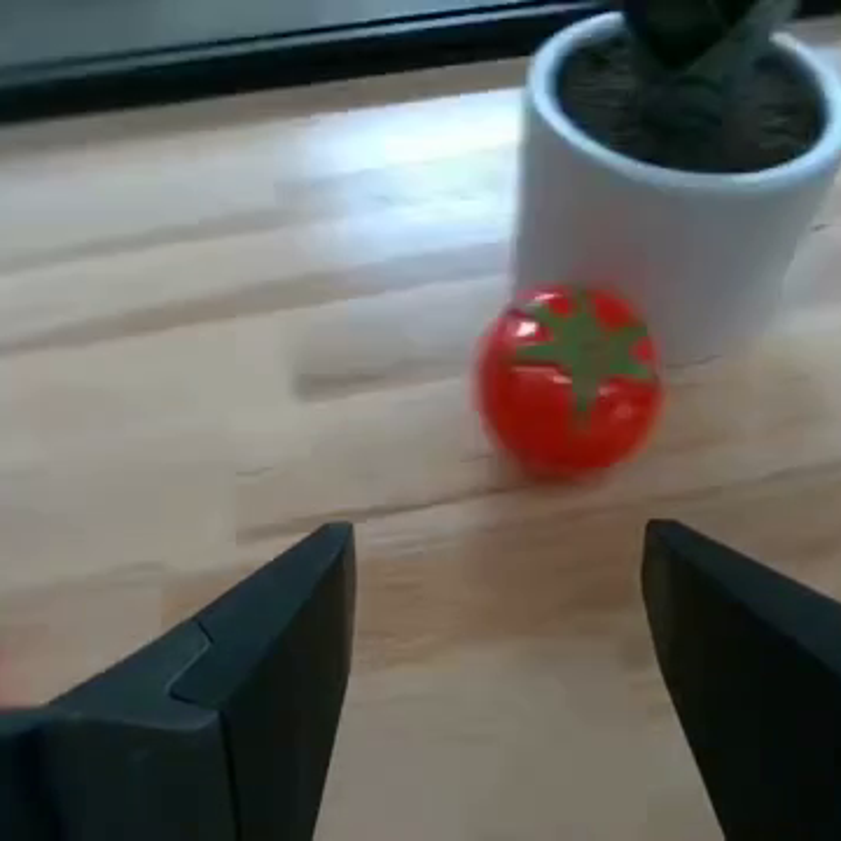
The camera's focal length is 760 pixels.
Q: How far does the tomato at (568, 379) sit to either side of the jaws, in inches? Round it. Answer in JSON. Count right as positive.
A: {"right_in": 1}
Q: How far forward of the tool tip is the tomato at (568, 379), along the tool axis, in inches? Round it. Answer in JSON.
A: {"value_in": 4}
